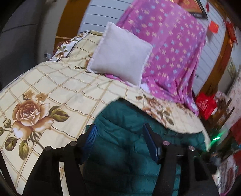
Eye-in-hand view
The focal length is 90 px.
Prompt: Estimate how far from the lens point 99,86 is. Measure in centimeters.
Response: Roughly 45.5 centimeters.

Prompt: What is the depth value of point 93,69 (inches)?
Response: Point 93,69 sits about 22.9 inches away.

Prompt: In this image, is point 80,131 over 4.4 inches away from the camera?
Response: Yes.

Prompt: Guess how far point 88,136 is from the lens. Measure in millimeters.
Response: It's 84 millimeters away.

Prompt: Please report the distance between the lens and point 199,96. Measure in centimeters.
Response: Maybe 102.4 centimeters.

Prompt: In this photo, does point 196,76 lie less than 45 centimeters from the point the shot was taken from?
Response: No.

